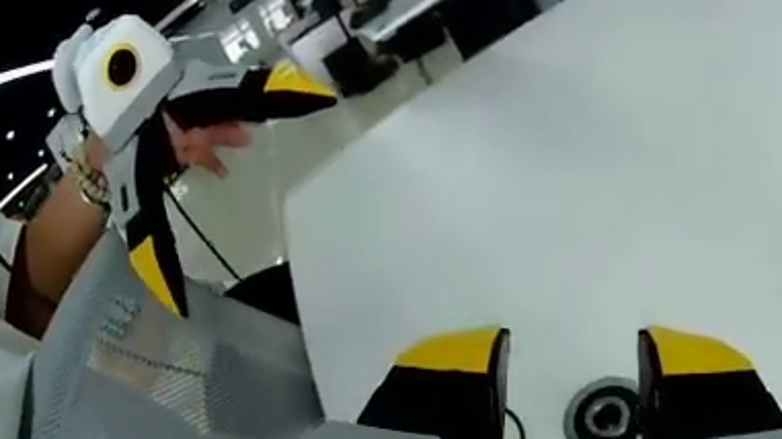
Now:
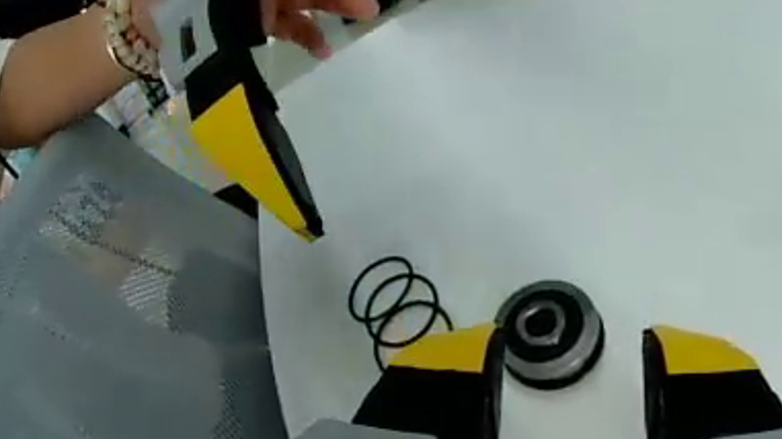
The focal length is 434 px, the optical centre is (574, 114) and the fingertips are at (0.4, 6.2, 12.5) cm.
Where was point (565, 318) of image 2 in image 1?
[629, 411]
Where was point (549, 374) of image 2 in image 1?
out of view
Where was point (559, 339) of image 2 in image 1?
[625, 430]
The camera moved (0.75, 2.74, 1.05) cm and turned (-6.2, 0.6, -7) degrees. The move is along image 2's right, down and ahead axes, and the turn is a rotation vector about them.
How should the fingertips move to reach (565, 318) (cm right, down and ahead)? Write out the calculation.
In image 1: (629, 411)
Lens distortion: too large to triangulate
Estimated depth: about 14.7 cm
Right of the camera: about -0.3 cm
Down from the camera: about 7.5 cm
Offset = (right, down, depth) - fingertips = (-0.3, 7.5, 14.7) - (0.4, 6.2, 12.5) = (-0.7, 1.3, 2.2) cm
If I closed now, would that point be between the fingertips? no
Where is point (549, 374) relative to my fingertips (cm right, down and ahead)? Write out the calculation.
In image 1: out of view, so can't triangulate
Estimated depth: about 13.5 cm
Right of the camera: about -0.9 cm
Down from the camera: about 9.3 cm
Offset = (right, down, depth) - fingertips = (-0.9, 9.3, 13.5) - (0.4, 6.2, 12.5) = (-1.3, 3.1, 1.0) cm
If I closed now, would that point be between the fingertips? no
